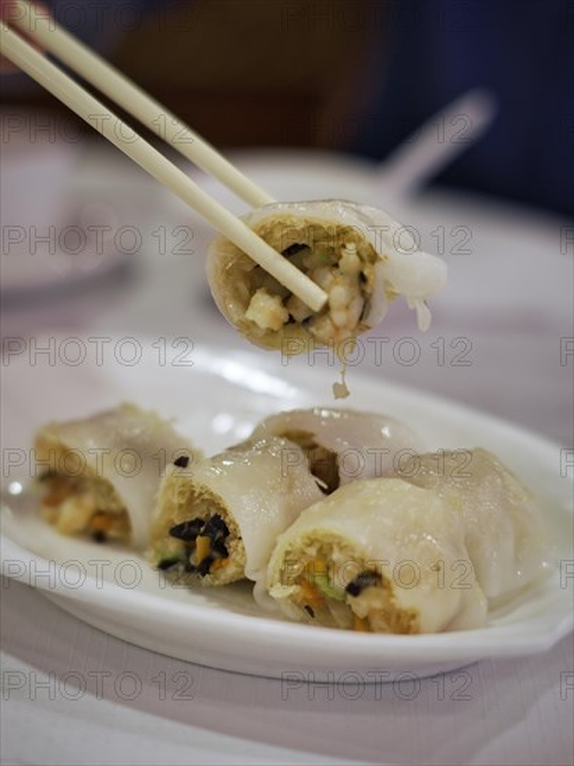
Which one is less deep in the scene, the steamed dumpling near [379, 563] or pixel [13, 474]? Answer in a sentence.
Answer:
That would be the steamed dumpling near [379, 563].
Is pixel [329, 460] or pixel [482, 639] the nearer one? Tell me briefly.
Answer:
Pixel [482, 639], I think.
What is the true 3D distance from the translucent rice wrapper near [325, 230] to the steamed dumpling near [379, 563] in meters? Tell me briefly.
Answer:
0.081m or so.
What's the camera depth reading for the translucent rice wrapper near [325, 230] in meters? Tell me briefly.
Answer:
0.383m from the camera.
